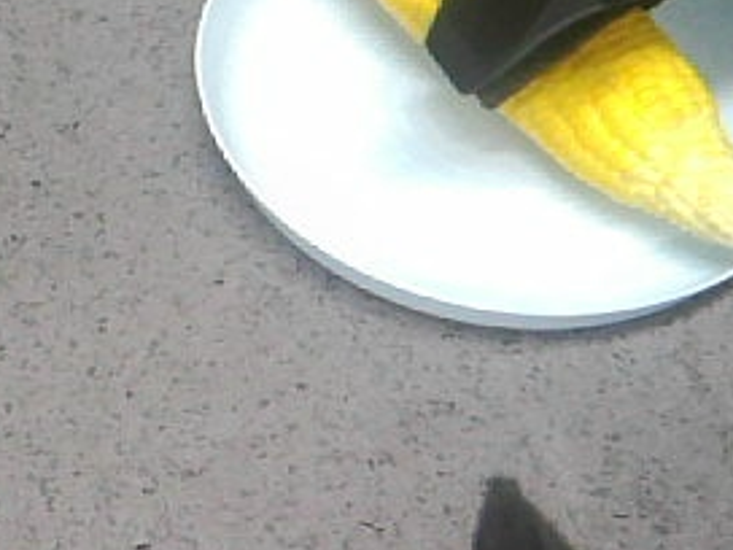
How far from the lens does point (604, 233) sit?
0.380 m

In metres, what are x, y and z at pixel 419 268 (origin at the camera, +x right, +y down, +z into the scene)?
(0.014, -0.002, 0.365)

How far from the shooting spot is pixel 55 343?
34.3 cm

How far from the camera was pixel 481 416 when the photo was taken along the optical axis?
13.56 inches

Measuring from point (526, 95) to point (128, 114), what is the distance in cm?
11.7

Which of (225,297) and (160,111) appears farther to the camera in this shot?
(160,111)

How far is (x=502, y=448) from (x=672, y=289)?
0.067 metres

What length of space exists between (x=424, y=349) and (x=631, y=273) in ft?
0.202

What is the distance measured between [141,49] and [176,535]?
0.167m

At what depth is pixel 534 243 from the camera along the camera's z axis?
0.376 meters

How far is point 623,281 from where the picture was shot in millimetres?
370

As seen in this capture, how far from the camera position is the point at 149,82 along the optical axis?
403 mm

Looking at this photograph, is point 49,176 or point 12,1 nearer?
point 49,176

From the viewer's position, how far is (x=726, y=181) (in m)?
0.361

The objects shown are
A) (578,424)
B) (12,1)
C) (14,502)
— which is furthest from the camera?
(12,1)

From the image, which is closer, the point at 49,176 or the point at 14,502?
the point at 14,502

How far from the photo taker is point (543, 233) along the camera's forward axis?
37.9 centimetres

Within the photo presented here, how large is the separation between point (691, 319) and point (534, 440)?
0.059m

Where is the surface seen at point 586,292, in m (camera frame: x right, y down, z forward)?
(0.058, 0.005, 0.366)

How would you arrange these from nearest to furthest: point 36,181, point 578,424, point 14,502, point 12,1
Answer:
point 14,502
point 578,424
point 36,181
point 12,1

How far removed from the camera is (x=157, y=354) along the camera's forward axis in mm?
345

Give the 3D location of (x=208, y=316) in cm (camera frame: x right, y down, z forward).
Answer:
(-4.2, 1.1, 35.3)

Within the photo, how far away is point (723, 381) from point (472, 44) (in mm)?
108
